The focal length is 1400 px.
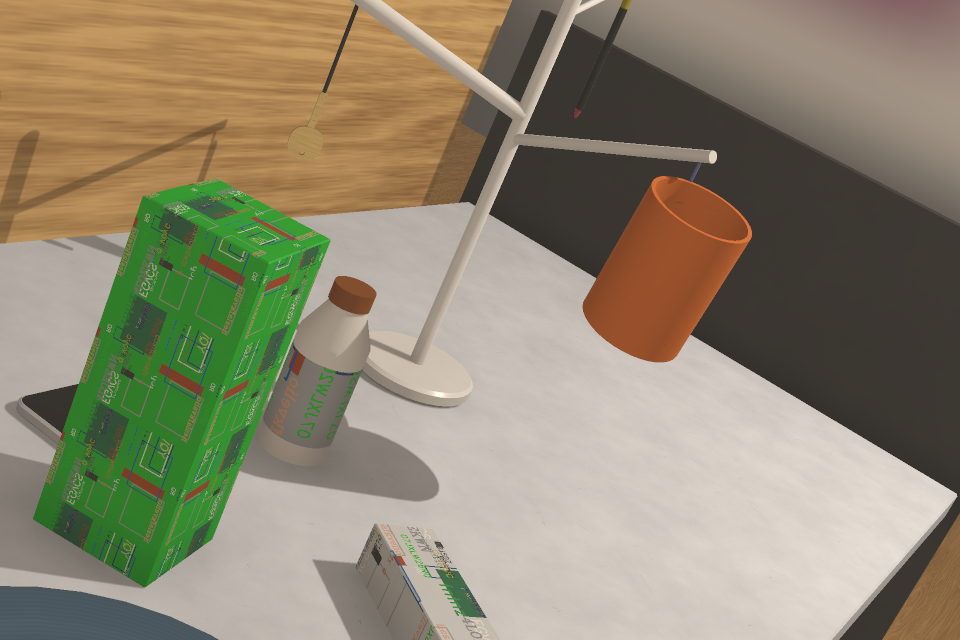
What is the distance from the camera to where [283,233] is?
74.8cm

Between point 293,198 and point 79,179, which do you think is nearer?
point 79,179

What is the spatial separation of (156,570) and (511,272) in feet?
2.665

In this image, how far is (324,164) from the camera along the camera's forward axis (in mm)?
1526

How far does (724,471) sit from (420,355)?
30.8cm

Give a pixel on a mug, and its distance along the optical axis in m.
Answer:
[666, 269], 0.920 m

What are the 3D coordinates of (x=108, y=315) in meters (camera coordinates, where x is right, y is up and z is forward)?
(-0.196, 0.002, 0.740)

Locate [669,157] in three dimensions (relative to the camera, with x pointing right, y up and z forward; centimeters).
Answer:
(13.3, 11.4, 97.8)

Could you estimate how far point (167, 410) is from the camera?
0.741m

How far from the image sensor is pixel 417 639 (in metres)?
0.798

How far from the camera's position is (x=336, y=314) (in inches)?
36.71

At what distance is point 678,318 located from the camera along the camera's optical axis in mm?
940

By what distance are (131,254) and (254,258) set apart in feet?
0.235

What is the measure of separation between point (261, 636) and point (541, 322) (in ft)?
2.293

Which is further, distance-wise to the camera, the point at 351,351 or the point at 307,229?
the point at 351,351

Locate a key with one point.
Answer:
[308,135]

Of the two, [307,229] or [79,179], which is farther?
[79,179]

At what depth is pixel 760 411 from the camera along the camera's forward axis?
145.1 cm

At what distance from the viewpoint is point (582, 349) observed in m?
1.403
